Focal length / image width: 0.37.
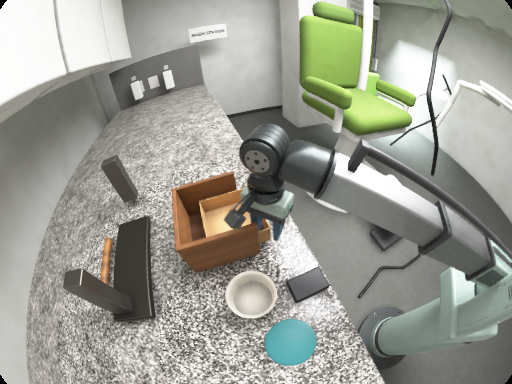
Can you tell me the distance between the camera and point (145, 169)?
79.8cm

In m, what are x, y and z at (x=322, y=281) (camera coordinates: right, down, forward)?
(0.155, 0.208, 0.388)

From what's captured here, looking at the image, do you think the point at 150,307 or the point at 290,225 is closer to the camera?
the point at 150,307

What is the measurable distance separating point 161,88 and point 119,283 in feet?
7.452

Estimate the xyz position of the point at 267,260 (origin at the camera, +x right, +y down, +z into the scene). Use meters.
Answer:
(0.029, 0.175, 0.464)

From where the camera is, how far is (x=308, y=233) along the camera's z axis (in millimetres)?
1548

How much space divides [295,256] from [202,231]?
268 millimetres

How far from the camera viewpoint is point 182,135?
39.60 inches

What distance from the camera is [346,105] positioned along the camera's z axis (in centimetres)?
100.5

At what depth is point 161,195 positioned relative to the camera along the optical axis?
2.171 ft

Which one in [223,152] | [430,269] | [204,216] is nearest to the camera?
[204,216]

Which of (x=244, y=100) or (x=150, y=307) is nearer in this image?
(x=150, y=307)

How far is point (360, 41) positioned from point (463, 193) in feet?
8.612

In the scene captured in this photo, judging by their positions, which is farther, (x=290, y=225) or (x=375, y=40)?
(x=375, y=40)

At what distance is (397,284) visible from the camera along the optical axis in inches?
43.15

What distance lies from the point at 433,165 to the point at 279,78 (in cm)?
299.4

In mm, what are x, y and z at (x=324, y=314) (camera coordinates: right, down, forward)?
(156, 279, 349)

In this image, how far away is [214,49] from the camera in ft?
7.963

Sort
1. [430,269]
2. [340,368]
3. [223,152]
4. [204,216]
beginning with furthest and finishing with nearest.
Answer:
[430,269] → [223,152] → [204,216] → [340,368]

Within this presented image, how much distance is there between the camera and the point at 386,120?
1.111 m

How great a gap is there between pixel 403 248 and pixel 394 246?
0.105m

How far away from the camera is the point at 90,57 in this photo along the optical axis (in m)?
0.662

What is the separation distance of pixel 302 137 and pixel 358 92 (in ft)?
4.017
